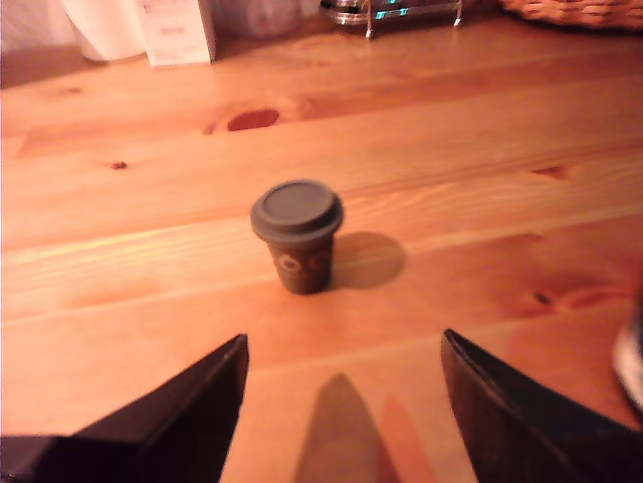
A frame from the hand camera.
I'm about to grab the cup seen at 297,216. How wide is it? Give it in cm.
About 3.2 centimeters
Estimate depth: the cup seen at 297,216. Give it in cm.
About 16.6 centimeters
